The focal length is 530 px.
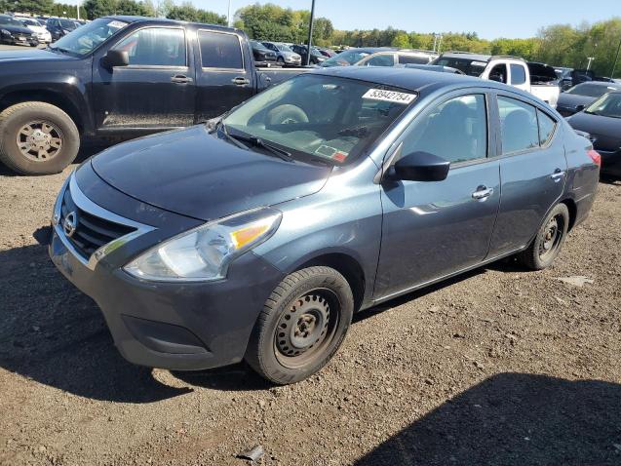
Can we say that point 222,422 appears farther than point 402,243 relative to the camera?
No

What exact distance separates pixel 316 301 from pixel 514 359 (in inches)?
60.6

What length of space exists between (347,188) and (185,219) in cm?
94

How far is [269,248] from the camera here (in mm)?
2586

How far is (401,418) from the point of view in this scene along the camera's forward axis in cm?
285

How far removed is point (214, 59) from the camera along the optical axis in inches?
286

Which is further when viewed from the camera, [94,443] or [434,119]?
[434,119]

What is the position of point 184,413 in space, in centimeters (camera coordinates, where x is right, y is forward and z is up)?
(-65, 272, -93)

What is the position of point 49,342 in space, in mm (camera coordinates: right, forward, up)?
(-1545, 3119, -648)

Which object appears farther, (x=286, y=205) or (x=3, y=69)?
(x=3, y=69)

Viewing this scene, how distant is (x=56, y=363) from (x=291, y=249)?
1.51 m

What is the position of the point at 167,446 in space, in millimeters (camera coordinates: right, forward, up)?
(-676, 2489, -1005)

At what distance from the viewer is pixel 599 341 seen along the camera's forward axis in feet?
12.8

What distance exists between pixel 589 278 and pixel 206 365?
4007 mm

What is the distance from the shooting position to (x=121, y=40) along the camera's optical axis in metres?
6.53

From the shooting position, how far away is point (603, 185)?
914cm

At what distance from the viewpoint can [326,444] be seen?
8.57 ft

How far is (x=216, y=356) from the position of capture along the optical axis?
2598 mm

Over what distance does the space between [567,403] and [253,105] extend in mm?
2974

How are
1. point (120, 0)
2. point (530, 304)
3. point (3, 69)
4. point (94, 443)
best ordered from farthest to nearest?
point (120, 0) → point (3, 69) → point (530, 304) → point (94, 443)

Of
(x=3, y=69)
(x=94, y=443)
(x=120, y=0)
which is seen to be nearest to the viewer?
(x=94, y=443)

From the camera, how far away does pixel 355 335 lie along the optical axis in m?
3.60

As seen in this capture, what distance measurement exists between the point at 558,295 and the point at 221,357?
3257 millimetres
